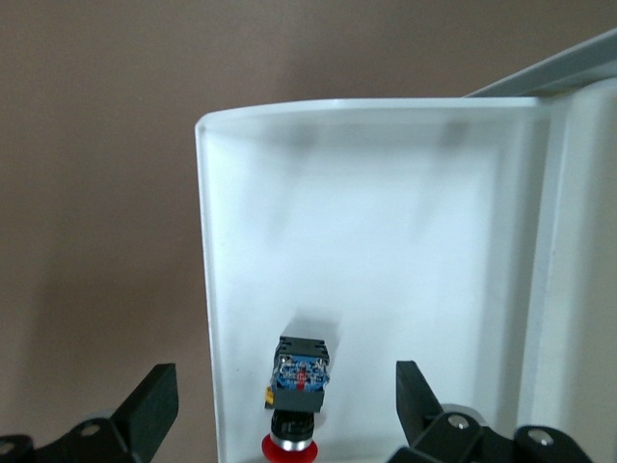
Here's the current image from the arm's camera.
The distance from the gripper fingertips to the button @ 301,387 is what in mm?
87 millimetres
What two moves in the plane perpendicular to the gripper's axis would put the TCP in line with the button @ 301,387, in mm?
5 millimetres to the right, then 49 millimetres down
